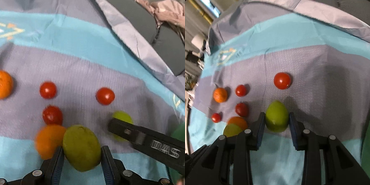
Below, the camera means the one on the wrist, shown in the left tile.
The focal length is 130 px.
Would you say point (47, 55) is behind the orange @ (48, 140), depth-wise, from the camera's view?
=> yep
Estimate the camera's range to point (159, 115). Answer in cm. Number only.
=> 27.2
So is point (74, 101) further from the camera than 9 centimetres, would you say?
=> yep
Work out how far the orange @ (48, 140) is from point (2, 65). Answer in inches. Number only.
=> 6.1
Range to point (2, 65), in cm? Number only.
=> 17.6
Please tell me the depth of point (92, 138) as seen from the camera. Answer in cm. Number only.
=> 10.8
